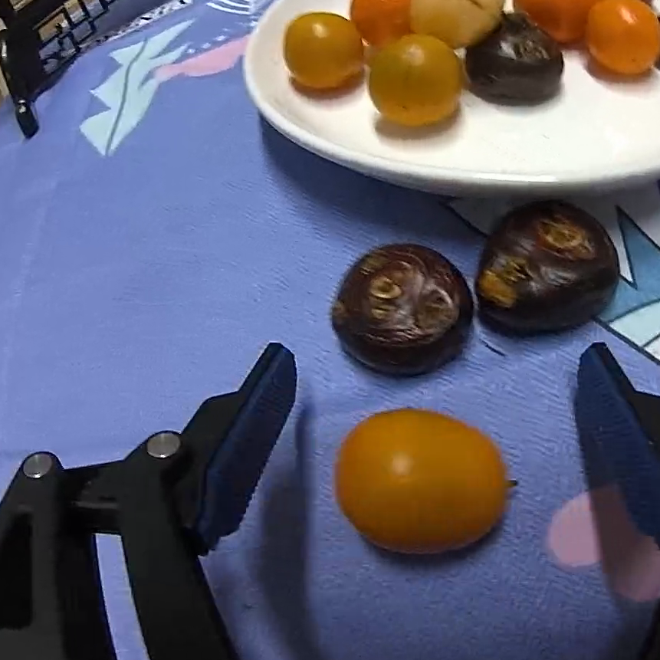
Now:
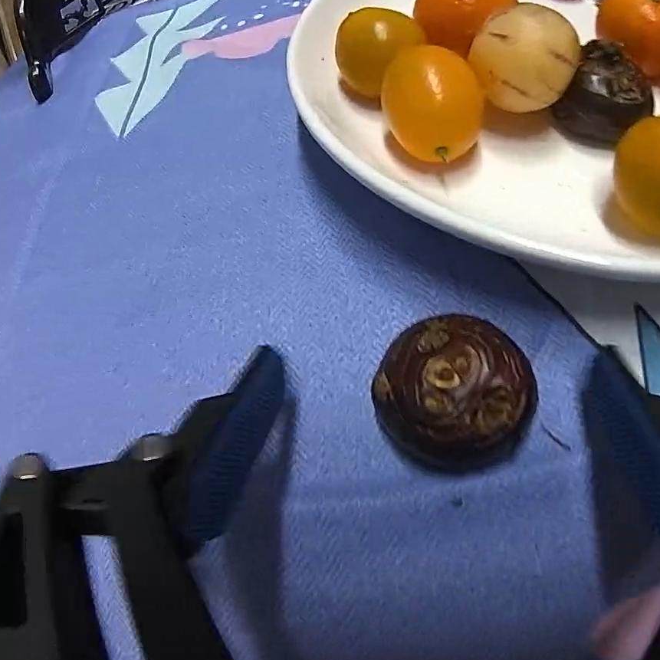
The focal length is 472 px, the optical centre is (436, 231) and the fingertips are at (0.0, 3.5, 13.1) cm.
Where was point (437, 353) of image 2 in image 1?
[378, 272]
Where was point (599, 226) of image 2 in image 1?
[515, 157]
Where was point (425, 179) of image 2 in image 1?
[364, 141]
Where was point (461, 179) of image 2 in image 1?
[396, 141]
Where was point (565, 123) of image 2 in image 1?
[481, 87]
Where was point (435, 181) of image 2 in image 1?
[373, 142]
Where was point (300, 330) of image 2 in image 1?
[270, 284]
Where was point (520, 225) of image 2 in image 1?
[445, 163]
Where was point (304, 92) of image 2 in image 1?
[260, 91]
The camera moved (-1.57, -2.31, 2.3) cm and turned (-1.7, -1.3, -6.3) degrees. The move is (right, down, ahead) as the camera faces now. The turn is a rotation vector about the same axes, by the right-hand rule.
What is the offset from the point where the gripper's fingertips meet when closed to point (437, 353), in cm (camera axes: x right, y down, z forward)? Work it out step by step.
In image 1: (378, 272)
Lens distortion: small
Corrected for the turn = (378, 272) rotated by (1.7, 1.3, 6.3) degrees = (386, 252)
Shift in y = 252 - 353 = -101 px
Pixels from centre = 252 - 231 = 21 px
Depth = (focal length × move down - pixels from centre × move ahead) / shift = (472 × (-2.31) - 21 × 2.3) / (-101) = (-1090.32 - 48.3) / (-101) = -1138.62 / (-101) = 11.3 cm
Right of the camera = (x - centre x) × depth / focal length = (437 - 436) × 11.3 / 472 = 0.0 cm
Down from the camera = (y - centre y) × depth / focal length = (353 - 231) × 11.3 / 472 = 2.9 cm
Offset = (right, down, depth) - fingertips = (0.0, 2.9, 11.3) - (0.0, 3.5, 13.1) = (0.0, -0.6, -1.8) cm
Would closing now pinch that exact spot? yes
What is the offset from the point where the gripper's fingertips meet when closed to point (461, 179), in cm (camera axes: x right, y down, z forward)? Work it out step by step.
In image 1: (396, 141)
Lens distortion: small
Corrected for the turn = (396, 141) rotated by (1.7, 1.3, 6.3) degrees = (417, 123)
Shift in y = 123 - 179 = -56 px
Pixels from centre = 123 - 231 = -108 px
Depth = (focal length × move down - pixels from centre × move ahead) / shift = (472 × (-2.31) - (-108) × 2.3) / (-56) = (-1090.32 - (-248.4)) / (-56) = -841.92 / (-56) = 15.0 cm
Right of the camera = (x - centre x) × depth / focal length = (461 - 436) × 15.0 / 472 = 0.8 cm
Down from the camera = (y - centre y) × depth / focal length = (179 - 231) × 15.0 / 472 = -1.7 cm
Offset = (right, down, depth) - fingertips = (0.8, -1.7, 15.0) - (0.0, 3.5, 13.1) = (0.8, -5.2, 1.9) cm
Would closing now pinch that exact spot? no
